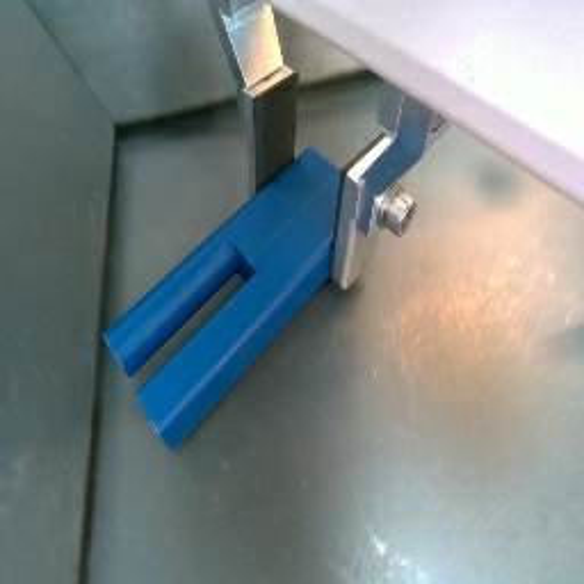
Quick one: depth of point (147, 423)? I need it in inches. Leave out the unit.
5.0
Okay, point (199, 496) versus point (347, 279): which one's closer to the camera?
point (199, 496)
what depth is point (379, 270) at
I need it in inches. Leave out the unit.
6.0
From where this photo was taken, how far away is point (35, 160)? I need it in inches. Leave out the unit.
5.6
